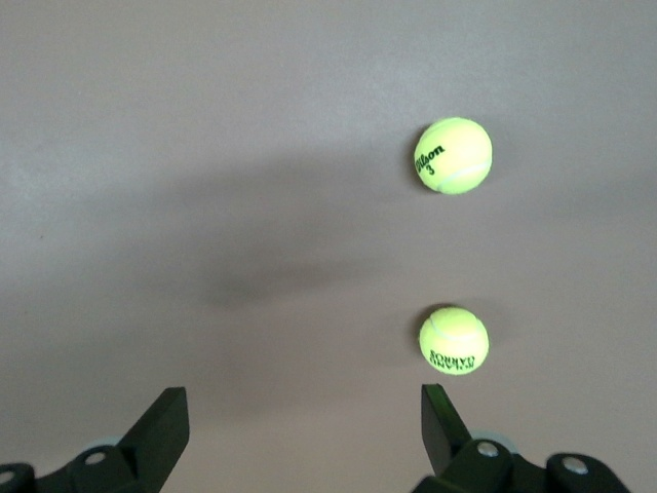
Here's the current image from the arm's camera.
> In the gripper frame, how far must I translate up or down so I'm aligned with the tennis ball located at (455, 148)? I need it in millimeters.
123 up
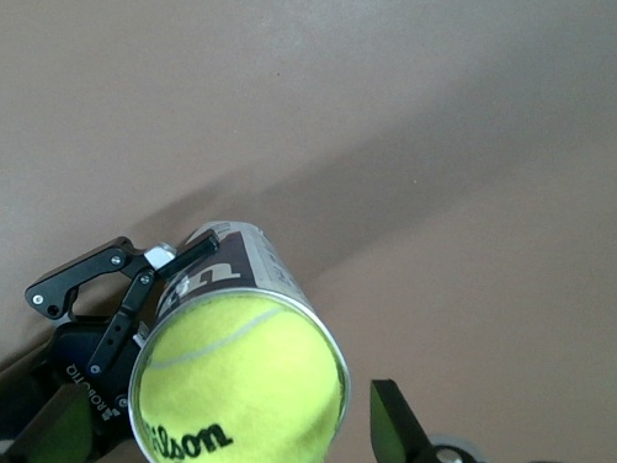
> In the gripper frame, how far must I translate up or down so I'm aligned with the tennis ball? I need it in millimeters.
6 up
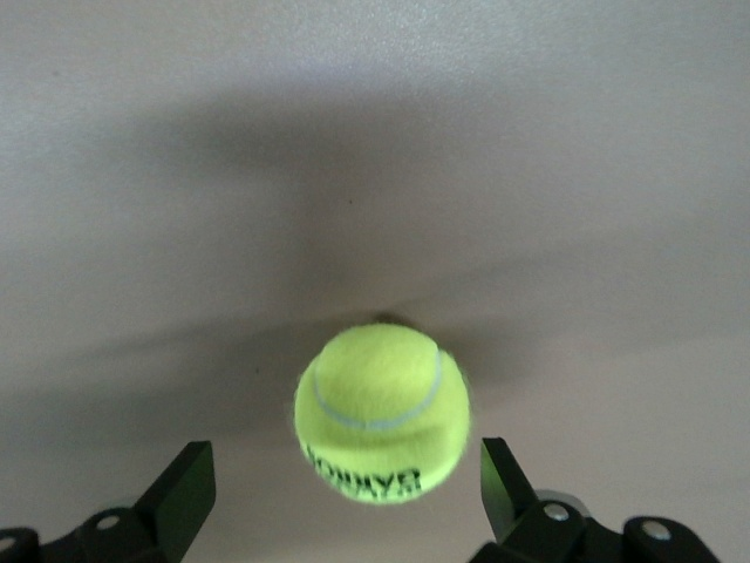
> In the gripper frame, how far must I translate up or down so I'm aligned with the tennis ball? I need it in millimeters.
21 up
